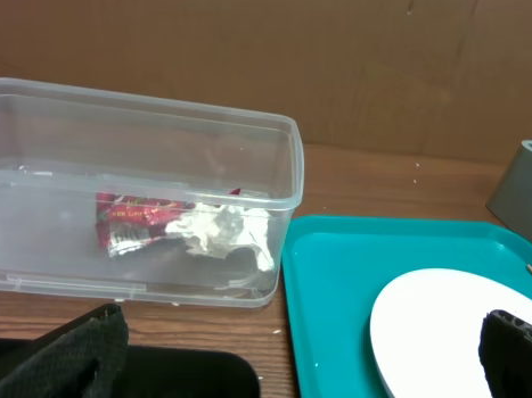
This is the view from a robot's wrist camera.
Along the gripper's pointing direction, how far is the fingertip plane from the white dish at (434, 303)?
a: 12 cm b: 18 cm c: 28 cm d: 8 cm
-> b
Left or right: where is the white dish at (434, 303) relative to the jaws?
a: right b: left
-> a
Should the end effector go left or right so it's aligned with the teal tray at (348, 254)?
a: left b: right
-> b
How far must I push the gripper forward so the fingertips line up with the teal tray at (348, 254)?
a: 25 cm b: 56 cm c: 16 cm d: 37 cm
-> a
